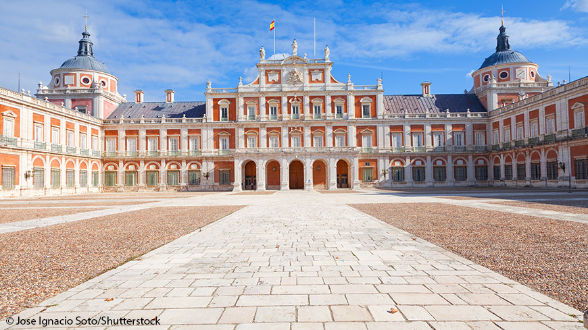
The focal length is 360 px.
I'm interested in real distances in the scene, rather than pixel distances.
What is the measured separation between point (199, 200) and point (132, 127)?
2530cm

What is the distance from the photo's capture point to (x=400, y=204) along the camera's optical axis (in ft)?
54.4

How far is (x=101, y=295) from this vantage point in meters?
4.25

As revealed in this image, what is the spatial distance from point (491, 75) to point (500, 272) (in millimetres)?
48354

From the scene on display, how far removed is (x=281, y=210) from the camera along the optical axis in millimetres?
14750

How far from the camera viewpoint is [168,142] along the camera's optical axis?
4381 cm

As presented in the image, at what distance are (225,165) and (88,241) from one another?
35.7 metres

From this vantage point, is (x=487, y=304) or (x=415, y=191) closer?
(x=487, y=304)

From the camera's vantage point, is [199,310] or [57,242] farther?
[57,242]

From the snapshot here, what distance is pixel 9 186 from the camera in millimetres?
28766

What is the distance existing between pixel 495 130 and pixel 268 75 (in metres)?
27.8

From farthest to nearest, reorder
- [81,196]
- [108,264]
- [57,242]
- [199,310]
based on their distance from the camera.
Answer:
[81,196] > [57,242] > [108,264] > [199,310]

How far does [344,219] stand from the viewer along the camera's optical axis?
11297 millimetres

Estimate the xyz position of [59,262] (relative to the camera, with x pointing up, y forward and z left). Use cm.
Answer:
(-165, 605, 396)

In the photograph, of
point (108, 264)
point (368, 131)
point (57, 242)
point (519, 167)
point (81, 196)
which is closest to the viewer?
point (108, 264)

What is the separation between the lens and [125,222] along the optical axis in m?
11.2

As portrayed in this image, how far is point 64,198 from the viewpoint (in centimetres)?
2678

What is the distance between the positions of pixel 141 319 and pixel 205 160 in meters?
40.9

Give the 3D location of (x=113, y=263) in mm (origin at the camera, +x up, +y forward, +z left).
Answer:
(-1632, 5918, 2979)

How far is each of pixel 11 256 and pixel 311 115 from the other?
1495 inches

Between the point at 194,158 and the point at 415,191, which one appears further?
the point at 194,158

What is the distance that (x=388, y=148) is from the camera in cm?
4353

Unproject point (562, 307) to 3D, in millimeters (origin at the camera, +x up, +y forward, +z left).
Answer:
(-1476, 3703, -2781)
